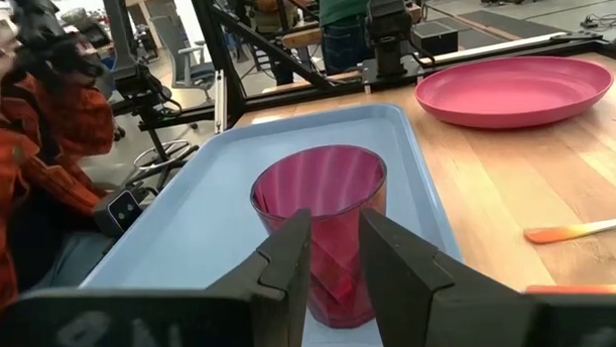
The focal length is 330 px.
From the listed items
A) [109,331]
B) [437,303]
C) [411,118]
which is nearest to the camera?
[109,331]

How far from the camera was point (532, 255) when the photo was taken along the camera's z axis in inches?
10.56

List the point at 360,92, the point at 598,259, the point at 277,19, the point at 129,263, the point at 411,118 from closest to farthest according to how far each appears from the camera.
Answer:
the point at 598,259, the point at 129,263, the point at 411,118, the point at 360,92, the point at 277,19

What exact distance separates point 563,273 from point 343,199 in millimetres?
176

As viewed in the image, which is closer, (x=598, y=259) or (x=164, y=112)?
(x=598, y=259)

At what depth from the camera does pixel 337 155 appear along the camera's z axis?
24.0 cm

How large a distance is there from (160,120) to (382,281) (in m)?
0.922

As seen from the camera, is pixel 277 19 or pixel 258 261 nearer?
pixel 258 261

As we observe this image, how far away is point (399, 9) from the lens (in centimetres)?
63.1

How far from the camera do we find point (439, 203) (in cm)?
30.1

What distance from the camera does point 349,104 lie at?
67.7 cm

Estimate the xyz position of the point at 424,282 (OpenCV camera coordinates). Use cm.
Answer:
(2.3, 2.1, 6.4)

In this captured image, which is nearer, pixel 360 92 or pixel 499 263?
pixel 499 263

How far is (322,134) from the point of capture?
56.7cm

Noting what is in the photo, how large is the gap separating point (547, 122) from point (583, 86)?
0.423 feet

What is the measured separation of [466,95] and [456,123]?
135mm

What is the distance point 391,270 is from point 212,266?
1.011 feet

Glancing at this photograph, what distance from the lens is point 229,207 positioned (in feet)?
1.430

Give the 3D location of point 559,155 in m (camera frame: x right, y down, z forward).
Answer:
(0.293, -0.021, 0.384)

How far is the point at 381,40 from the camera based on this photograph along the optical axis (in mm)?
672

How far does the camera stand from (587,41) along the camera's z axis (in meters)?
0.618

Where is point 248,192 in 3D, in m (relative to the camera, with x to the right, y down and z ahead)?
(-0.083, 0.026, 0.459)

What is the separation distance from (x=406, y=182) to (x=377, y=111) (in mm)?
207
